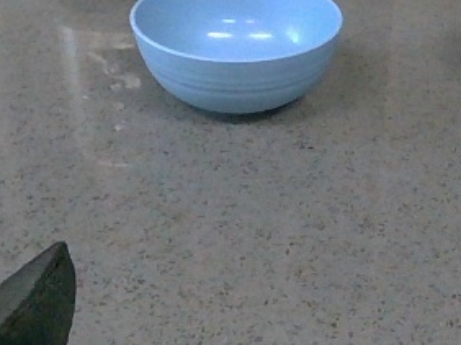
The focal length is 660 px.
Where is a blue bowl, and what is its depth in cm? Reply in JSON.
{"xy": [237, 43], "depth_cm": 47.6}
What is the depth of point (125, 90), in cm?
44.3
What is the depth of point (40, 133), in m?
0.395
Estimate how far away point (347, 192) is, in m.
0.355
